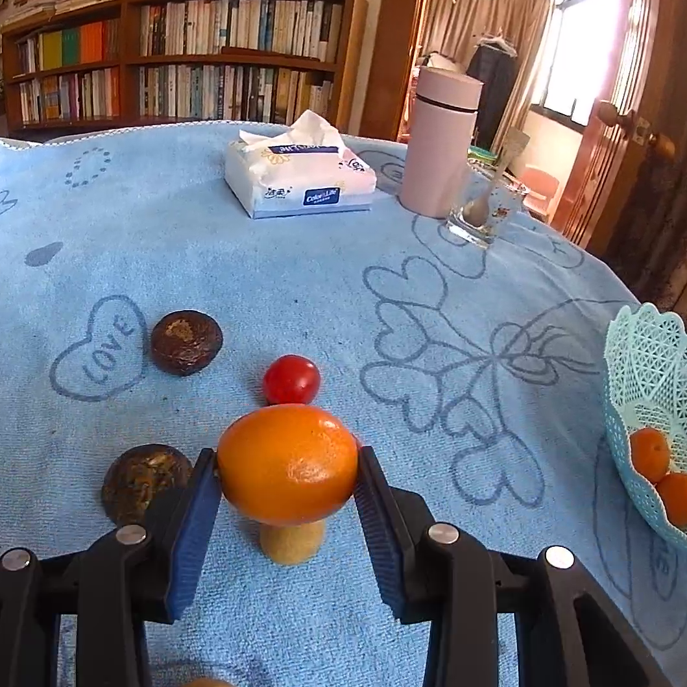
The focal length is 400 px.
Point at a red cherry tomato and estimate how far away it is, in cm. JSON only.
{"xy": [290, 380], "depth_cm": 18.9}
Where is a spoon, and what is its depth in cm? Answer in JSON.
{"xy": [483, 214], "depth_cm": 35.2}
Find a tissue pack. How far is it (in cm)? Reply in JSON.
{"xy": [299, 178], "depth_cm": 31.8}
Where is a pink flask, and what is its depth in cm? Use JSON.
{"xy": [438, 142], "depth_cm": 32.8}
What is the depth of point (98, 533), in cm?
14.5
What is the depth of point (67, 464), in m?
0.16
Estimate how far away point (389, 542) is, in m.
0.08
